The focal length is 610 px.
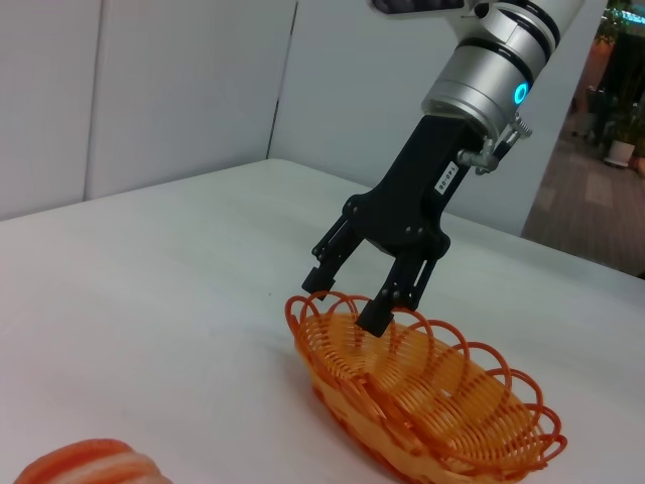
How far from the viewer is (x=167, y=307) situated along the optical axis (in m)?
0.435

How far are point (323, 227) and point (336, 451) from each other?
0.367 m

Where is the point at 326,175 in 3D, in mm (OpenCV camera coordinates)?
(15, -101, 892)

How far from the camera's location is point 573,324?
1.899 feet

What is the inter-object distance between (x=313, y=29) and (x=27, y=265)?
0.556 meters

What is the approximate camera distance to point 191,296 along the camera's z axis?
18.03 inches

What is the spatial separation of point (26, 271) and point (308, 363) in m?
0.222

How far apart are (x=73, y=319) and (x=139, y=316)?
0.042 metres

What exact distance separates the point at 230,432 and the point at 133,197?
36.5 cm

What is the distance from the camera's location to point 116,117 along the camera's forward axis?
58.9 centimetres

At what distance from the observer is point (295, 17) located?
861mm

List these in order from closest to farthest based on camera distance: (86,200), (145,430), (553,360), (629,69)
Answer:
1. (145,430)
2. (553,360)
3. (86,200)
4. (629,69)

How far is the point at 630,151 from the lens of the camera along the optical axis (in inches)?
136.52

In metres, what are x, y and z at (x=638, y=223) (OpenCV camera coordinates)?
(1.529, -0.103, 2.941)

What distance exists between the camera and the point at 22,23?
0.459 metres

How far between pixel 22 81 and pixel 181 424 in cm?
30.9

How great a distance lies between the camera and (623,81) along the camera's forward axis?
3.375 m

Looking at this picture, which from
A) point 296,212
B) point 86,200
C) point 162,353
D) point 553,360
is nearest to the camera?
point 162,353

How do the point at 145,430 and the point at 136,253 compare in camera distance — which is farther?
the point at 136,253

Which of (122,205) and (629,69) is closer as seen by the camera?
(122,205)

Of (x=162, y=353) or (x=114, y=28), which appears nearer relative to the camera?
(x=162, y=353)

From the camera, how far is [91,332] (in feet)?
1.265

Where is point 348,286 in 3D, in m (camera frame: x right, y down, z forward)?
(0.029, 0.037, 0.538)
